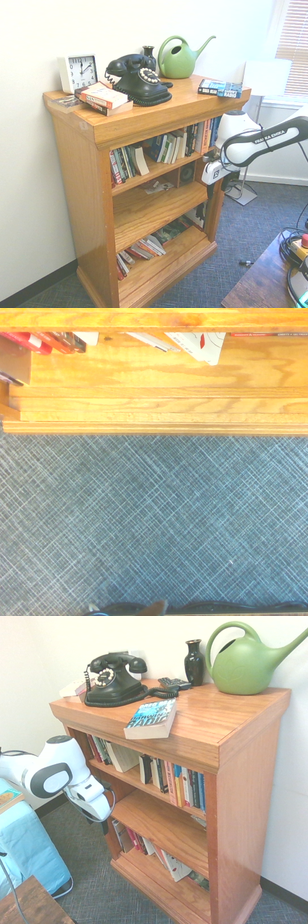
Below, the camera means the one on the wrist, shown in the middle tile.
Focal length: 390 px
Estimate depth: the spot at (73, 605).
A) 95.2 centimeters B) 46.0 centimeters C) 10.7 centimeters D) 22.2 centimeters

A

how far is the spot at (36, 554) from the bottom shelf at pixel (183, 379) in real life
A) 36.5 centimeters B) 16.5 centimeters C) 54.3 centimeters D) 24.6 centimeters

C

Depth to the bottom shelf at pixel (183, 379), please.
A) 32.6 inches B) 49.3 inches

A

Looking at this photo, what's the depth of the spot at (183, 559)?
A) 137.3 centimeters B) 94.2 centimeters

B

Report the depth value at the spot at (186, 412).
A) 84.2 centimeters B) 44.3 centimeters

A

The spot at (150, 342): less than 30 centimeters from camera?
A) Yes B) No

B

